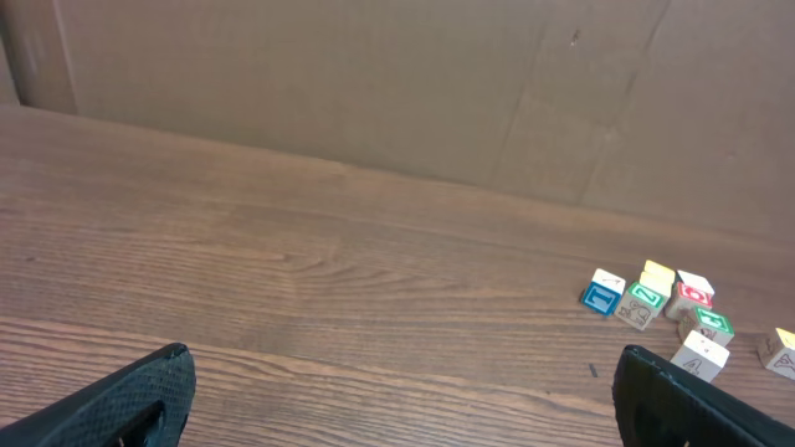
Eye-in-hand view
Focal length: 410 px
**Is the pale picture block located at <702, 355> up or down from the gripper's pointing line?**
down

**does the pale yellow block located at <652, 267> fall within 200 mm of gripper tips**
no

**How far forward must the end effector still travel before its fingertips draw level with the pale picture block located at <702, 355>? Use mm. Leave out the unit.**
181

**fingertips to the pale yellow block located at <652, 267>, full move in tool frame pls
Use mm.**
right: 279; down: 165; forward: 305

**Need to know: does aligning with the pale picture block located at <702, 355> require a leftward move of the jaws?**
no

